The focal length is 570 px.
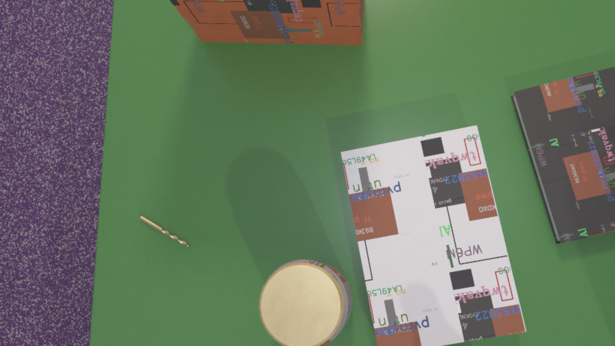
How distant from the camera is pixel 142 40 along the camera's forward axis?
25.66 inches

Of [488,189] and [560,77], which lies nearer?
[488,189]

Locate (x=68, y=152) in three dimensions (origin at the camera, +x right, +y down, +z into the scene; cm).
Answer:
(-54.3, -4.6, 130.1)

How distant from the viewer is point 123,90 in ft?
2.112

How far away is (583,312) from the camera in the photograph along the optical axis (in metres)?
0.543

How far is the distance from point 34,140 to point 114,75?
0.784 meters

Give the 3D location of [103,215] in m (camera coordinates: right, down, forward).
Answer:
(-0.221, 0.046, 0.620)

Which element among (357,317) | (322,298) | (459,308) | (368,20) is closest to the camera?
(322,298)

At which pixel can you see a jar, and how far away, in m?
[305,303], 0.475 m

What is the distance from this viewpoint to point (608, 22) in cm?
58.9

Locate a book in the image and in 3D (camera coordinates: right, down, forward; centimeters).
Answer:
(432, 241), at (11.7, 6.4, 53.7)

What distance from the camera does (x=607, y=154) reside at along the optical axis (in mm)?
550

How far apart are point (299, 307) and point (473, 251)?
17.4 cm

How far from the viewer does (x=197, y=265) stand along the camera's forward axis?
598 mm

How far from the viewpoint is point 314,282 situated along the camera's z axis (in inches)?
18.77

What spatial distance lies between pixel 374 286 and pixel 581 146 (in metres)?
0.242

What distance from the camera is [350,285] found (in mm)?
575

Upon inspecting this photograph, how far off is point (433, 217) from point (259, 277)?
18.7 cm

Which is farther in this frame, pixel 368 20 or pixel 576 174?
pixel 368 20
